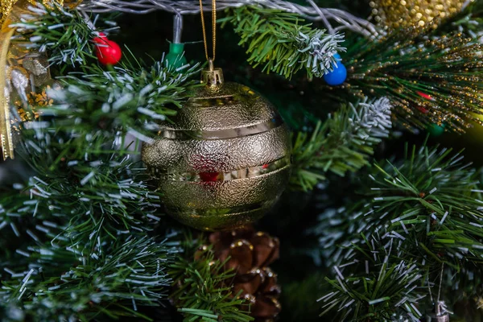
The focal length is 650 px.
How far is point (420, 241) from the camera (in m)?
0.27
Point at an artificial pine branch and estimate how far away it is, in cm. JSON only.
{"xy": [120, 100], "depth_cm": 23.2}
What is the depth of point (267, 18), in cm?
28.8
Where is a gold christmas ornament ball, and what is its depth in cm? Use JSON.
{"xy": [220, 156], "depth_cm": 25.9}
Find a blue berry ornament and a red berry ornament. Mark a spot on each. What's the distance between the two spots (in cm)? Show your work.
Blue berry ornament: at (336, 73), depth ~ 29.7 cm
Red berry ornament: at (107, 51), depth ~ 27.4 cm
Difference in the image plane ~ 10.0 cm
Depth difference = 29.7 - 27.4 = 2.3 cm
Distance = sqrt(difference in the image plane**2 + depth difference**2) = sqrt(10.0**2 + 2.3**2) = 10.3 cm
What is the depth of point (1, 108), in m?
0.25
